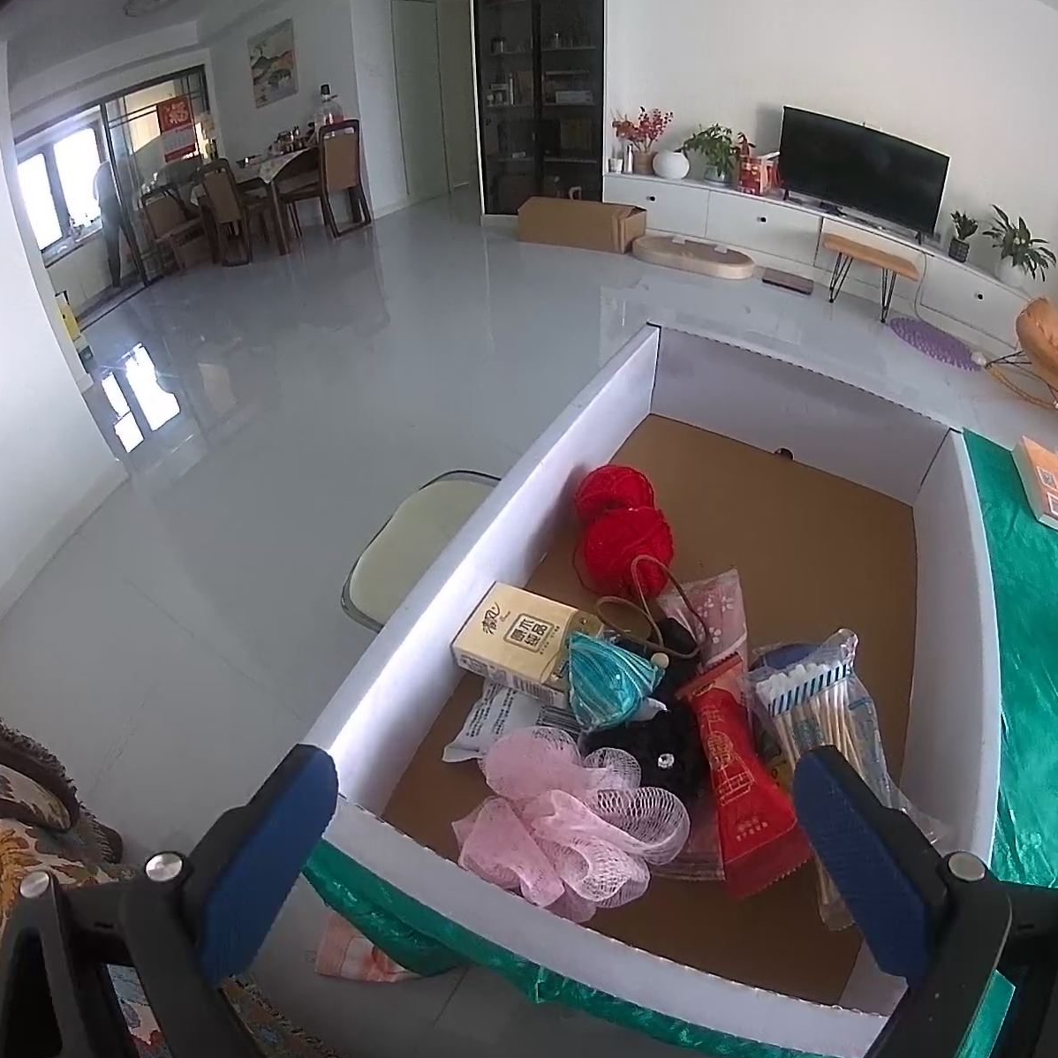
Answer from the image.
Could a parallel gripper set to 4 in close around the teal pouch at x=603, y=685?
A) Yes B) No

A) Yes

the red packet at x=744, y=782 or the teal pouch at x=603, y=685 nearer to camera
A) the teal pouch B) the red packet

B) the red packet

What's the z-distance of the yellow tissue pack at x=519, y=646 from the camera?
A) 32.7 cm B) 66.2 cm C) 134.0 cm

A) 32.7 cm

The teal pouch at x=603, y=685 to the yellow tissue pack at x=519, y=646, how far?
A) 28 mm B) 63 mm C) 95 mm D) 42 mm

B) 63 mm

